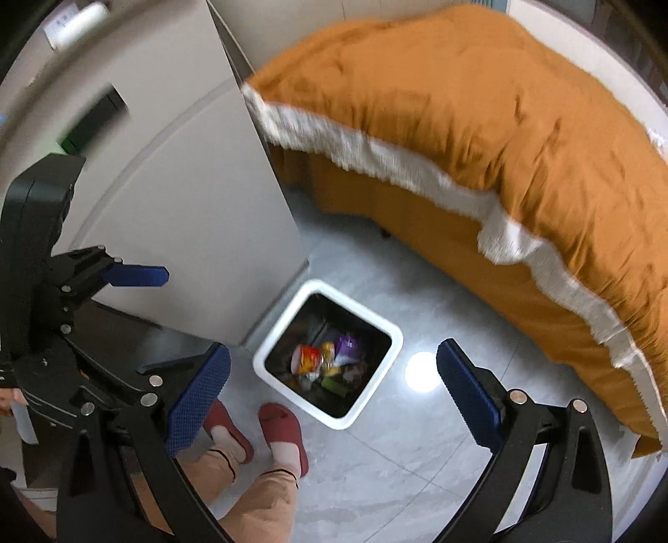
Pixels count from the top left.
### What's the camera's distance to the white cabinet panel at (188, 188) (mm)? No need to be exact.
282 millimeters.

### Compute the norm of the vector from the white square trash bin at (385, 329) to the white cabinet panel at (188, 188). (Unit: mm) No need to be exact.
382 millimeters.

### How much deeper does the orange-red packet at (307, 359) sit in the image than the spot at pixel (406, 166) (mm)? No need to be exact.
172 millimeters.

